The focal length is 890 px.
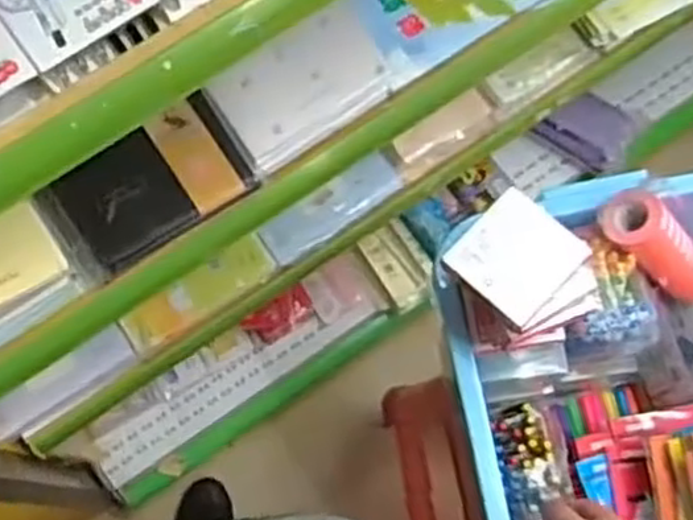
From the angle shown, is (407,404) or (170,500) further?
(170,500)

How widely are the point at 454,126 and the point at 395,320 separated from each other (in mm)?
401

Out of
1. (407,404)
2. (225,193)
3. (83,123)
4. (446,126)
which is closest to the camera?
(83,123)

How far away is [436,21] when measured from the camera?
824mm

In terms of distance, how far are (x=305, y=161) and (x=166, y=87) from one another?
9.76 inches

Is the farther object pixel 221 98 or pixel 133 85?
pixel 221 98

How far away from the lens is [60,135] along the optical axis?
1.680 ft

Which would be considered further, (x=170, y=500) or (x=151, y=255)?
(x=170, y=500)

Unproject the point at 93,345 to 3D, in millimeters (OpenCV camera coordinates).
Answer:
(-285, 96, 995)

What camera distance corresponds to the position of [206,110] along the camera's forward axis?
2.483 feet

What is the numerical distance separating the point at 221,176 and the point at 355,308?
0.67 m

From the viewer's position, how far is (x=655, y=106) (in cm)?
153.1

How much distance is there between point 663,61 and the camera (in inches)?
59.14

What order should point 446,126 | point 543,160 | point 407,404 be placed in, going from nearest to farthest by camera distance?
point 446,126 < point 407,404 < point 543,160

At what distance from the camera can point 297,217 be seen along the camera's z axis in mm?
1051

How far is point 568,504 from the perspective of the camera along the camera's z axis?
737 millimetres

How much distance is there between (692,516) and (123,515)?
94.3cm

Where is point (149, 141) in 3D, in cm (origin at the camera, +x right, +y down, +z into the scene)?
(-16.3, -9.7, 74.3)

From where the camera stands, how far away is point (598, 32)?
1.13 m

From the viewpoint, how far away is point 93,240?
2.416 feet

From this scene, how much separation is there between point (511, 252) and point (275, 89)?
0.819ft

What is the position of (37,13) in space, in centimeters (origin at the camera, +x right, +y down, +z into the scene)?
(-16.8, -13.3, 49.0)

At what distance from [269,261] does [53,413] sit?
30.3cm
